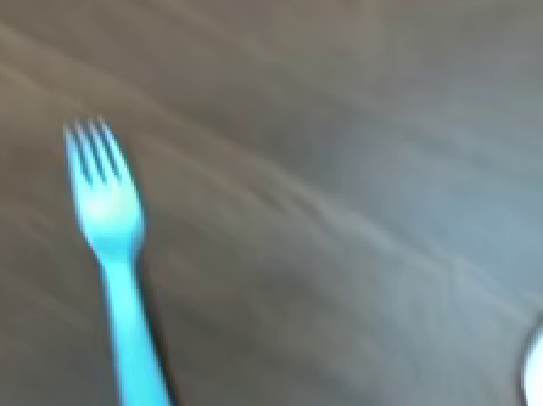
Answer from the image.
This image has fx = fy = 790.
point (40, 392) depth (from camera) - 358 millimetres
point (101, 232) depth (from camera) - 351 millimetres
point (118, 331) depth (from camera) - 348 millimetres
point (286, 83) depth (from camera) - 359 millimetres
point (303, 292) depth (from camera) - 355 millimetres
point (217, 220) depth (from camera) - 358 millimetres
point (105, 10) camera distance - 364 millimetres
